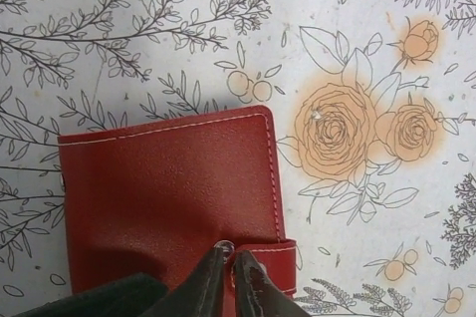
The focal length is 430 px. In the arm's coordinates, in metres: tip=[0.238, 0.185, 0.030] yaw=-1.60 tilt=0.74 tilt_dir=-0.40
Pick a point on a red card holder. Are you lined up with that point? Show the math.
Red card holder: pixel (172, 181)
Spot straight below the gripper: (220, 251)
Offset right in the image ≈ -0.017 m
Offset up in the image ≈ 0.027 m
Image right, in the arm's axes = (cos(yaw), sin(yaw)) = (cos(-1.60), sin(-1.60)) = (-0.029, -1.000)
Image up, in the arm's axes = (-sin(yaw), cos(yaw)) = (1.000, -0.029)
Move = offset right × image right + offset up × image up = -0.017 × (-0.029, -1.000) + 0.027 × (1.000, -0.029) = (0.027, 0.016) m
New position = tip + move = (0.238, 0.185) + (0.027, 0.016) = (0.265, 0.201) m
Distance to move = √(0.027² + 0.016²) = 0.031 m
Lined up (within 0.02 m)? 0.031 ≥ 0.02, so no
